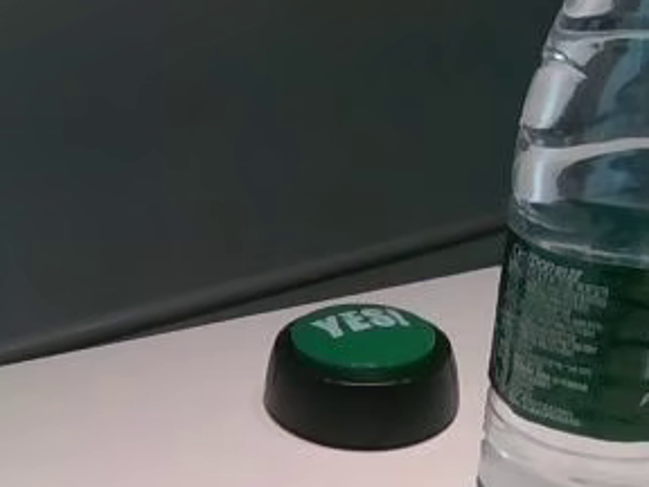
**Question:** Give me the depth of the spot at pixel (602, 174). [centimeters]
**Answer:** 23.0 centimeters

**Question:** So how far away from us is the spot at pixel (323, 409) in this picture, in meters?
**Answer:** 0.359 meters

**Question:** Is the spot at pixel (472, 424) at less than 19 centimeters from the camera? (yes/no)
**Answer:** no

